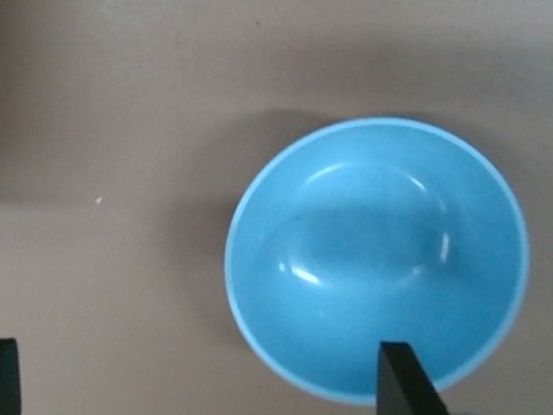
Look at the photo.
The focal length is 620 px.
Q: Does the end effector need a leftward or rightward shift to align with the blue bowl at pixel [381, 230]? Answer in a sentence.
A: In this image, the blue bowl at pixel [381, 230] sits on the gripper's right.
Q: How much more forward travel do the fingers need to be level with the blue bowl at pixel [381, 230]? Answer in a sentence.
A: Only counting the approach direction, the blue bowl at pixel [381, 230] is forward of the fingertip plane by 16 centimeters.
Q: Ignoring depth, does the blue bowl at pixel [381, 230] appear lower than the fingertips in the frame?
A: No.
